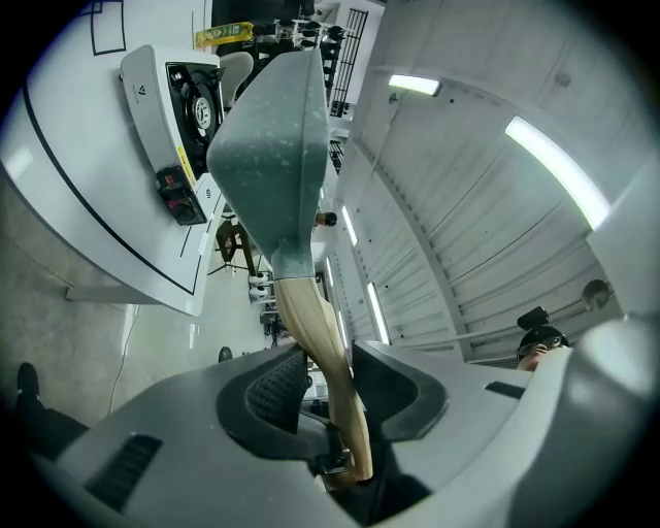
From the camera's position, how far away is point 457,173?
135.8 centimetres

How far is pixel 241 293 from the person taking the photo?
114.11 inches

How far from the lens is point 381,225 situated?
3120 mm

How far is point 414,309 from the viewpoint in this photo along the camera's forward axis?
7.680 ft

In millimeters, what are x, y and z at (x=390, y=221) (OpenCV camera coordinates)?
(1165, -840, 2798)

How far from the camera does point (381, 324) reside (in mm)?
2613

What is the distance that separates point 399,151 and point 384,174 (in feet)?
1.796

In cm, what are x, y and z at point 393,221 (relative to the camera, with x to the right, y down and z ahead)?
(118.5, -81.3, 269.7)

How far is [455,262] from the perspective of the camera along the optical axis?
1.586 metres

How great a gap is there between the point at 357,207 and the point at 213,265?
3.480 metres

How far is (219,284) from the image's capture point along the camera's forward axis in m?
2.010

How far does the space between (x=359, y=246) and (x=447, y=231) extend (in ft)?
8.680

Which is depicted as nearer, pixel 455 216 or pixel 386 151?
pixel 455 216

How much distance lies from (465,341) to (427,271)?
0.972 meters

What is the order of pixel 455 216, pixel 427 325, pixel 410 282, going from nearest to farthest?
1. pixel 455 216
2. pixel 427 325
3. pixel 410 282

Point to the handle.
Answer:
(308, 331)

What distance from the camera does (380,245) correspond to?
323.4 cm

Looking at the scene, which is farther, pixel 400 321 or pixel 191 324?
pixel 400 321
